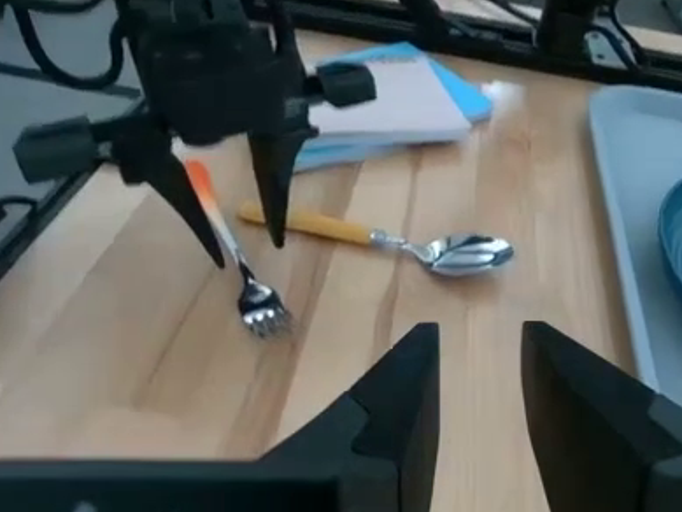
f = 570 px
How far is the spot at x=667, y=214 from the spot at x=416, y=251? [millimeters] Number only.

179

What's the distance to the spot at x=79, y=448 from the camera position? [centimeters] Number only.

28.2

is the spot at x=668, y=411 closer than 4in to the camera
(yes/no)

Yes.

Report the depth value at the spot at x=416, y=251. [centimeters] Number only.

37.4

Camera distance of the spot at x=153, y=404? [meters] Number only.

0.298

